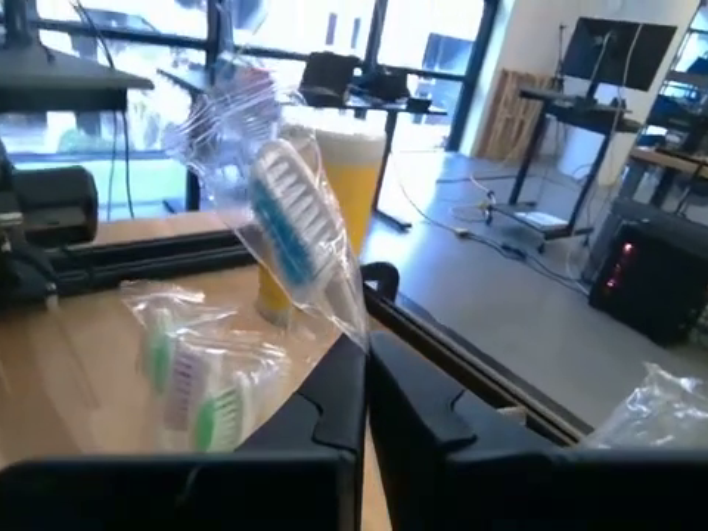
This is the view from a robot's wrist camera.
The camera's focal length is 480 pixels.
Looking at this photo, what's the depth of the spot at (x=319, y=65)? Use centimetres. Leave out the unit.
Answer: 239.1
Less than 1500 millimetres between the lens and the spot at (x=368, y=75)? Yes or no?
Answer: no
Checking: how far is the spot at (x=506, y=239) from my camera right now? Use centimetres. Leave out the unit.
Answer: 325.2
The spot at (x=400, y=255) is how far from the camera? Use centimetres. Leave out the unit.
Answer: 276.7
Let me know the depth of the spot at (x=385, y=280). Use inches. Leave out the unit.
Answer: 23.6
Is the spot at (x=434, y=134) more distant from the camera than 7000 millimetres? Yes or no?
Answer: no
